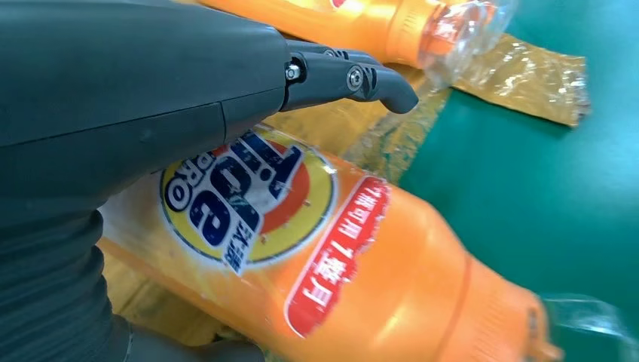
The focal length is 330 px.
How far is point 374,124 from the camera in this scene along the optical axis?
0.670 feet

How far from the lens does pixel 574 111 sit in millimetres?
221

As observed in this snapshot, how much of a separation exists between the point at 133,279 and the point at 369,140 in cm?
14.2

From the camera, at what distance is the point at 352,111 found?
0.21 meters

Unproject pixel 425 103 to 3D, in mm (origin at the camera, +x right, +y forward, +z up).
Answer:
(71, 220, 55)

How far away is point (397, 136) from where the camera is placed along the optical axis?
0.20 meters

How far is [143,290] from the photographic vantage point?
0.454 feet

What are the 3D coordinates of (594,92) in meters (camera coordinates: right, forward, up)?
(0.200, 0.235, 0.067)

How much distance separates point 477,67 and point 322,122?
0.13 metres

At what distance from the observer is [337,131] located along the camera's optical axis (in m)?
0.20

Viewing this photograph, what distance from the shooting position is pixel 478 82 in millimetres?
233

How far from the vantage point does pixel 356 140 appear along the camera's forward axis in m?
0.20

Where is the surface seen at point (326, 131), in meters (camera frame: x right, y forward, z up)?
(0.003, 0.196, 0.032)

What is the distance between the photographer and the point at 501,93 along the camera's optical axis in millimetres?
227
